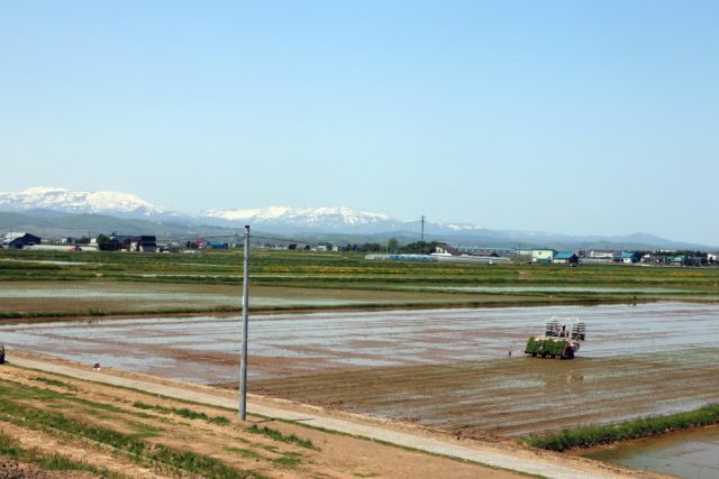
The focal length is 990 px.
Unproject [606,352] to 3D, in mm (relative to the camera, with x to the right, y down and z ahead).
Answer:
(11235, 5170, 44906)

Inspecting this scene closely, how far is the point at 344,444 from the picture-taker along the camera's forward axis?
2183 centimetres

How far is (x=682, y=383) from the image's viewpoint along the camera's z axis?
35.8 meters

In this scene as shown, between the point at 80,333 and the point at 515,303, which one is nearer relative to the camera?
the point at 80,333

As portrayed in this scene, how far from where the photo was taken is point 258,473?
61.0 ft

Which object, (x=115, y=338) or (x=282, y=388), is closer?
(x=282, y=388)

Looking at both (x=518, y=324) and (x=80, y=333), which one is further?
(x=518, y=324)

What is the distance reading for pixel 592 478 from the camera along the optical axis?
65.1 ft

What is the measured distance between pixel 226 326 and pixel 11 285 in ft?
112

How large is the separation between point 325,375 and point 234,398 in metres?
7.21

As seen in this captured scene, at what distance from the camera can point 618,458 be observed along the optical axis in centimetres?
2298

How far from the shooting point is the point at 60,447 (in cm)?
2008

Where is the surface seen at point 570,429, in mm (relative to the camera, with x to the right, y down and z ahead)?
(5417, 4882, 25344)

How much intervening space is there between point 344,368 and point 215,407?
11.4 meters

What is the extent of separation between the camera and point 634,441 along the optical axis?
2500cm

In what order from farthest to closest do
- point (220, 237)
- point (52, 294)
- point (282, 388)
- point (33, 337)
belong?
point (52, 294) → point (33, 337) → point (282, 388) → point (220, 237)

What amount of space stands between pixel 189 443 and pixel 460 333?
3187 centimetres

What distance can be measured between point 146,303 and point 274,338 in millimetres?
20452

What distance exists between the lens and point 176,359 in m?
38.2

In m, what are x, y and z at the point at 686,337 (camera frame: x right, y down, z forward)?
(17.95, 5.36, 54.03)

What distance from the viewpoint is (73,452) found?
19.6 metres

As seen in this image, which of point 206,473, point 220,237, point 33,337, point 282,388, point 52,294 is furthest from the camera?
point 52,294

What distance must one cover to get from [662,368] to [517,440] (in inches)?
709
